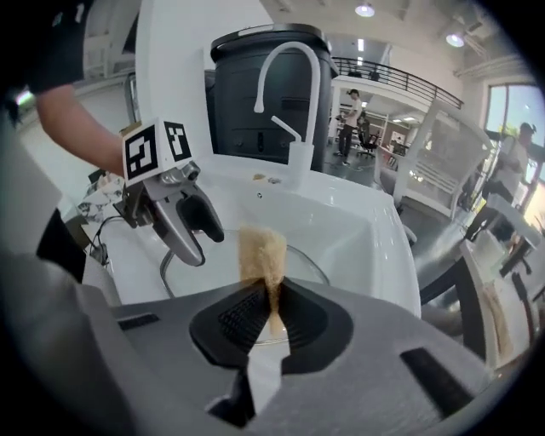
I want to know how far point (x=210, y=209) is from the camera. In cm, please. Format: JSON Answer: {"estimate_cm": 21.5}
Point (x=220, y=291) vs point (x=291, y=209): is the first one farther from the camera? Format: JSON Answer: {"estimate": false}
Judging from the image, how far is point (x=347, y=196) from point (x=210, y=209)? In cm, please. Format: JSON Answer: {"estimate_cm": 31.1}
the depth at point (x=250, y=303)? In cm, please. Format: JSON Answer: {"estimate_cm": 7.5}
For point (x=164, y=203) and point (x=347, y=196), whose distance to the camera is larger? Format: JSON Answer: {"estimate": "point (x=347, y=196)"}
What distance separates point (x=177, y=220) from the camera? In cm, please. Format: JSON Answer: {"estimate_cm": 13.5}
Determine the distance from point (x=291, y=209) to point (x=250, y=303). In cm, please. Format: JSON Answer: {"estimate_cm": 28.1}
